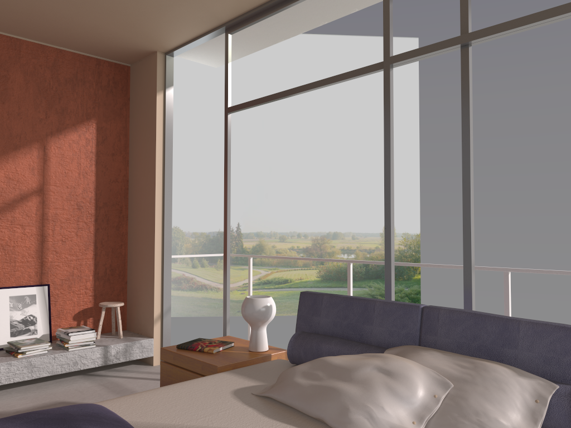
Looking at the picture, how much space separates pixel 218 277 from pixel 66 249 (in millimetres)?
17000

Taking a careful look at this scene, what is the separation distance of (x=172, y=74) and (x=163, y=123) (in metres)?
0.53

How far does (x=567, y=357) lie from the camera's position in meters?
1.94

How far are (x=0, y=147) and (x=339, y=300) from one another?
355 centimetres

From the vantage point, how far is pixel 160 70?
5.04m

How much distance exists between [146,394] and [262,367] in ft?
2.28

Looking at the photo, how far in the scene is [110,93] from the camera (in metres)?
5.26

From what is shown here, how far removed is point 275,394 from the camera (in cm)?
216

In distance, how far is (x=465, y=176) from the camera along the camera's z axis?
276 centimetres

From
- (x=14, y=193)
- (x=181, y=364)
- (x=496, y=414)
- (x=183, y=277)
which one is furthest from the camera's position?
(x=183, y=277)

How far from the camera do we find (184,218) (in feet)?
71.2

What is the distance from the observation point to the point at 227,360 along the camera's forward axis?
2.90 metres

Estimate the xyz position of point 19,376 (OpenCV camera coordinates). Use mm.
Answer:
(-2175, 1331, 4049)

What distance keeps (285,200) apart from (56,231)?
685 inches

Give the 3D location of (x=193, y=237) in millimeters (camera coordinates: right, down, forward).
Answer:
(-4025, 1016, 21700)

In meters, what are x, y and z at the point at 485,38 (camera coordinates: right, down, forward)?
(1.09, -0.95, 2.68)

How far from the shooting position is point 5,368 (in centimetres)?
398

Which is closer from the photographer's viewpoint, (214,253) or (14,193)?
(14,193)

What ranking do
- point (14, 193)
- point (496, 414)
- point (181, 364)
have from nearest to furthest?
point (496, 414)
point (181, 364)
point (14, 193)

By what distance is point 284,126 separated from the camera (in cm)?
2220

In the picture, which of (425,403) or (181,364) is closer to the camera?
(425,403)

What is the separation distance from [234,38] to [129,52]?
1.17 m

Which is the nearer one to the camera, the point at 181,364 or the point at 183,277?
the point at 181,364
